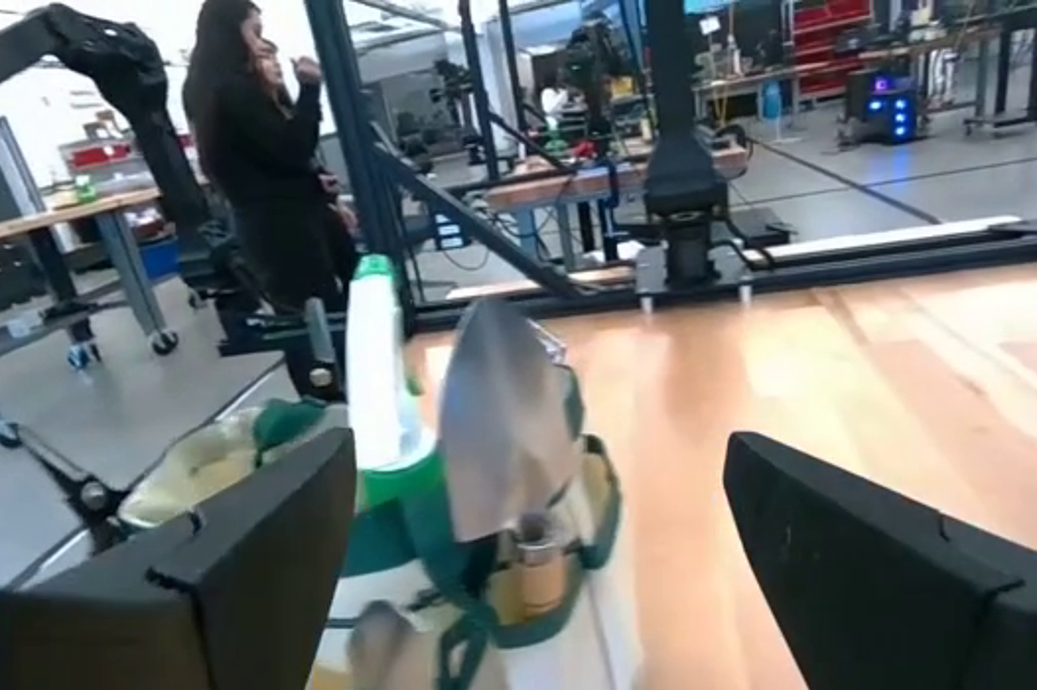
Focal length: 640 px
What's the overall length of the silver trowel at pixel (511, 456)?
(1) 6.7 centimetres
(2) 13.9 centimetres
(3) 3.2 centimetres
(1)
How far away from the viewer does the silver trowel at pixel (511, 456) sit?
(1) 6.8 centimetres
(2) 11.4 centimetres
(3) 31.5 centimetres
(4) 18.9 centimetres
(4)
